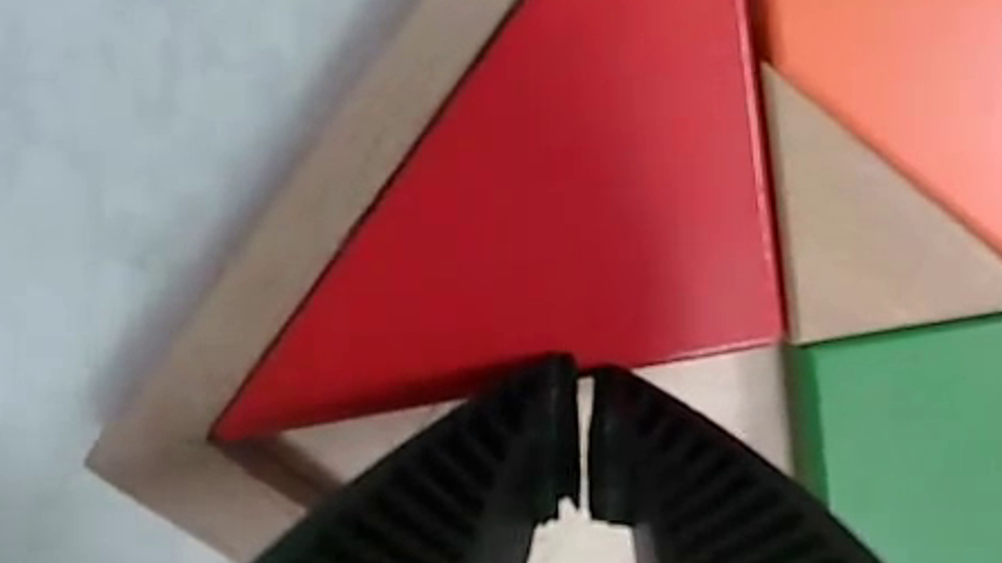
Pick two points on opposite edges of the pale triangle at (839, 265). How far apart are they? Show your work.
Physical size: about 2.2 cm
Edge pixels: (789, 327), (907, 183)
Size in pixels = sqrt((907 - 789)^2 + (327 - 183)^2) = 186 px
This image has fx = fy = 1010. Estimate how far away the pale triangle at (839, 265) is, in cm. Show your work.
Distance = focal length * physical size / size in pixels = 1010 * 2.2 / 186 = 11.9 cm
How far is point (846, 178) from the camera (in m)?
0.122
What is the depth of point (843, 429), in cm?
12.6
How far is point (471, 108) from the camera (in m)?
0.117
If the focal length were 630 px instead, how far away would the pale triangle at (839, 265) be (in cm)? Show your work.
Distance = focal length * physical size / size in pixels = 630 * 2.2 / 186 = 7.5 cm
